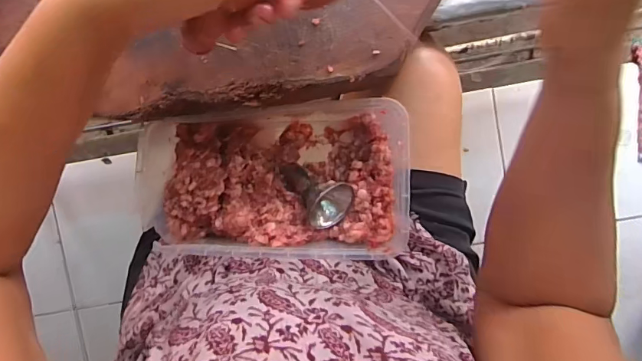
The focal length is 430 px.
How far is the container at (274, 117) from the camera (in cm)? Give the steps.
Edges: (134, 178), (409, 178)
Real size ≈ 29.0 cm
Size in pixels = 409 − 134 = 275 px
Distance = focal length × real size / size in pixels = 430 × 29.0 / 275 = 45.3 cm
